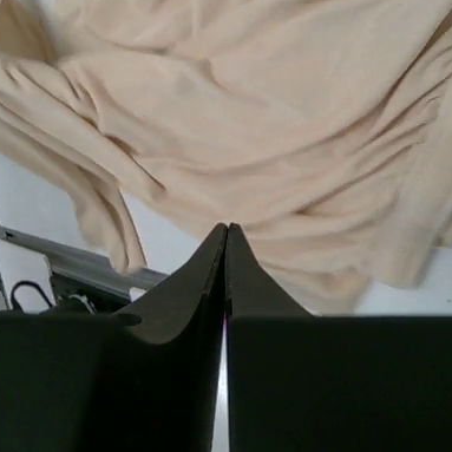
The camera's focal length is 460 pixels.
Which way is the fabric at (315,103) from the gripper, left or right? Right.
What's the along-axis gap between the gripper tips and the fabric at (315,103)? Approx. 16.2 centimeters.
